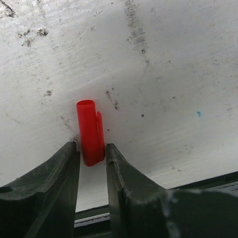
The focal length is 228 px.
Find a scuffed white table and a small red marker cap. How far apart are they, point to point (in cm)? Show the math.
Scuffed white table: at (191, 71), depth ≈ 12.9 cm
Small red marker cap: at (88, 131), depth ≈ 13.6 cm
Gap across the image ≈ 6.8 cm
Depth gap = 13.6 - 12.9 = 0.7 cm
Straight-line distance = sqrt(gap across the image^2 + depth gap^2) = sqrt(6.8^2 + 0.7^2) = 6.8 cm
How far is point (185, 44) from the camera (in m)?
0.123
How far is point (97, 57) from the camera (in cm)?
12.8
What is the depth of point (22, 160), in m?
0.159
